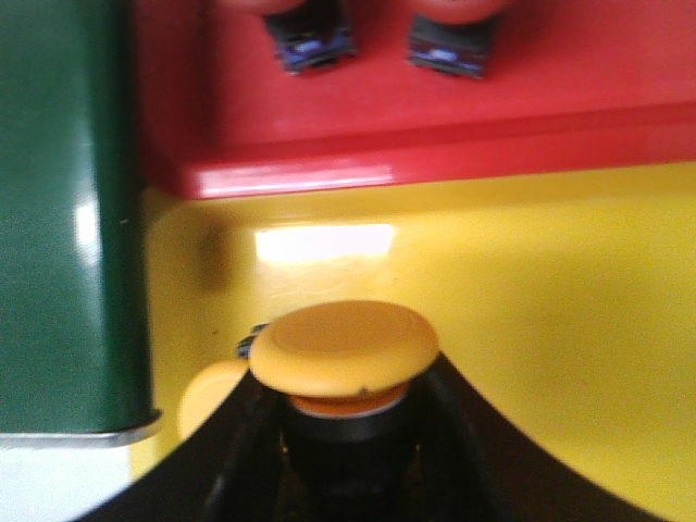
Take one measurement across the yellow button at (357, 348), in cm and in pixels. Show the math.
Real span ≈ 3.5 cm
Opposite edges: (252, 348), (437, 348)
Apparent span = 437 − 252 = 185 px
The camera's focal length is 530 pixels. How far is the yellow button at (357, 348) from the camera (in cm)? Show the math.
Distance = focal length × real span / apparent span = 530 × 3.5 / 185 = 10.0 cm
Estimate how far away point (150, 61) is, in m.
0.197
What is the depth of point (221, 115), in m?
0.236
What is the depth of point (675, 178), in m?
0.202
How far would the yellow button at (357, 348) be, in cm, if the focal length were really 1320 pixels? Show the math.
Distance = focal length × real span / apparent span = 1320 × 3.5 / 185 = 25.0 cm
